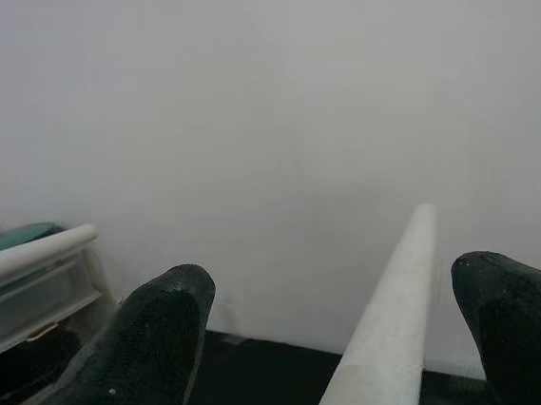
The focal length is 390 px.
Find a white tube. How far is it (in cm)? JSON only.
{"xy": [20, 260], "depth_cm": 83.7}
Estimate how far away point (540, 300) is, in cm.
7.0
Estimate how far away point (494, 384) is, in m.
0.081
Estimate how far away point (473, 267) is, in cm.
9.3
